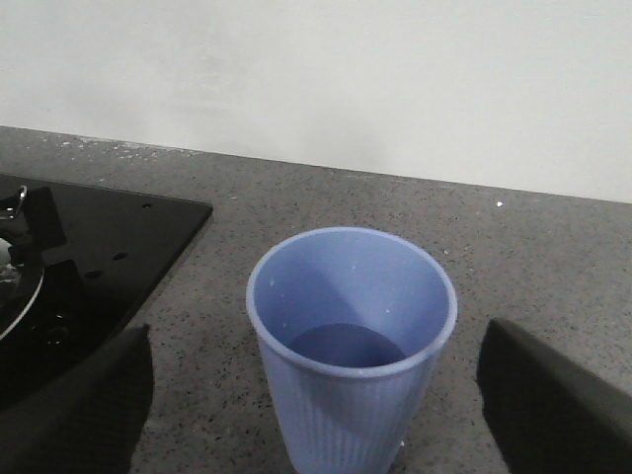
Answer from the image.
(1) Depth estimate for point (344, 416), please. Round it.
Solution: 18 centimeters
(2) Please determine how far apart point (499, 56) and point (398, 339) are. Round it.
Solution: 28 centimeters
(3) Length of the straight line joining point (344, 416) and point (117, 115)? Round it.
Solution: 45 centimeters
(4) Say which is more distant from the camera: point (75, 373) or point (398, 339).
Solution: Point (398, 339)
